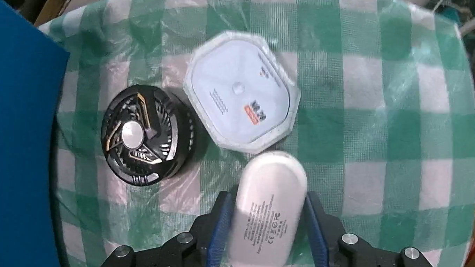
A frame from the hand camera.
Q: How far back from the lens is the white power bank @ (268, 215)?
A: The depth is 10.8cm.
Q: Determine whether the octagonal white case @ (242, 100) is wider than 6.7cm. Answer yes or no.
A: No
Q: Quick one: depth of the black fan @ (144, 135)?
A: 10.3cm, roughly.
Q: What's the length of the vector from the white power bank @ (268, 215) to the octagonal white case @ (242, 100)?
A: Straight line: 6.1cm.
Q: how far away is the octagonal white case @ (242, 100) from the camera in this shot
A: It's 11.0cm away.
